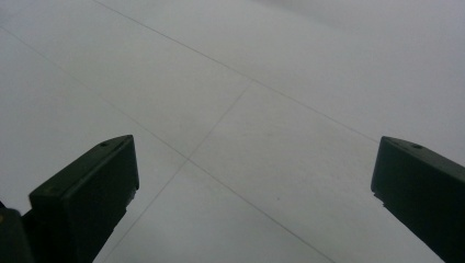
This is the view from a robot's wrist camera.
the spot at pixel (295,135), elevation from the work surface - 0 cm
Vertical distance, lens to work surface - 17 cm
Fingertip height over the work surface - 7 cm
